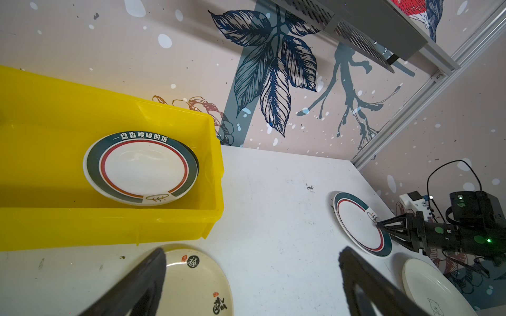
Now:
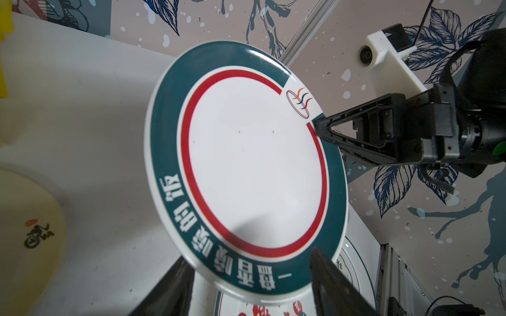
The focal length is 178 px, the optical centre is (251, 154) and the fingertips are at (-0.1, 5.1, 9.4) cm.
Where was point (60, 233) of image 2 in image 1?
[229, 307]
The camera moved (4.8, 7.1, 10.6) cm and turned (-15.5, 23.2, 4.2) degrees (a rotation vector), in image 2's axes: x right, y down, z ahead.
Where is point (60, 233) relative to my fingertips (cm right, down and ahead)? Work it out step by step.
Same point in image 1: (229, 307)
Lens distortion: small
With the camera's turn undone = (229, 307) rotated by (15.5, -23.2, -4.2) degrees = (168, 253)
Shift in x = 168 − 60 = 108 px
Pixels from centre = 168 − 251 = -83 px
Depth = (focal length × move right − pixels from centre × move ahead) ÷ shift = (178 × 4.8 − (-83) × 10.6) ÷ 108 = (854.4 − (-879.8)) ÷ 108 = 1734.2 ÷ 108 = 16.1 cm
Right of the camera ≈ -17.4 cm
Down from the camera ≈ 6.7 cm
Offset = (right, down, depth) − fingertips = (-17.4, 6.7, 16.1) − (-0.1, 5.1, 9.4) = (-17.3, 1.6, 6.7) cm
Between the fingers? no
